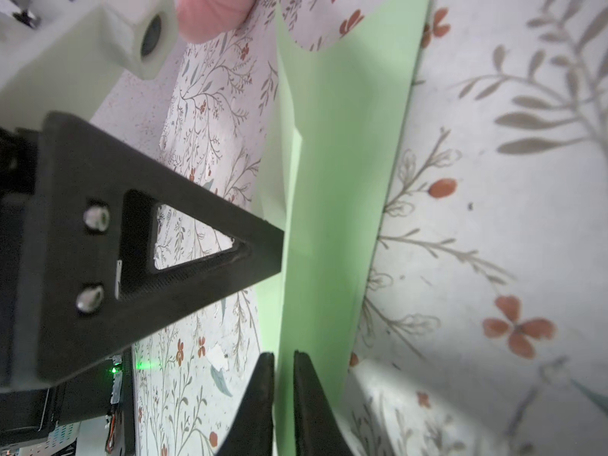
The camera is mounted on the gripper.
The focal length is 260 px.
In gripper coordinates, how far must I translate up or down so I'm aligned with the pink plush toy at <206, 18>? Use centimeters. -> 13 centimeters up
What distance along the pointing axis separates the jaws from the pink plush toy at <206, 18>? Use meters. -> approximately 0.20 meters
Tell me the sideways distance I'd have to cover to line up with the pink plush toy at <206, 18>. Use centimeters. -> 6 centimeters left
